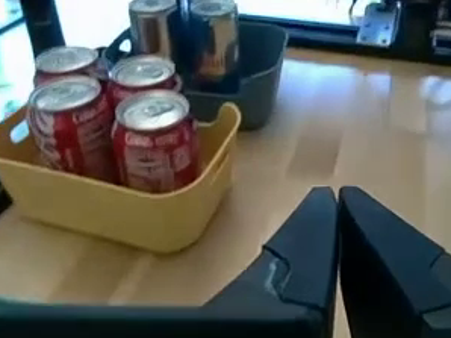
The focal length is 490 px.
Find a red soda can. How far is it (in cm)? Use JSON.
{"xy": [155, 132], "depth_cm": 35.6}
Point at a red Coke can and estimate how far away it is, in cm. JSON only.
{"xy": [64, 59], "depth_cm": 44.4}
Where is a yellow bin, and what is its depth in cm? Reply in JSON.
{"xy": [152, 222], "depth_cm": 38.5}
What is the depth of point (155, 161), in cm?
36.2
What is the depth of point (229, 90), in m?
0.569
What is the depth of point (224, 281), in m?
0.393
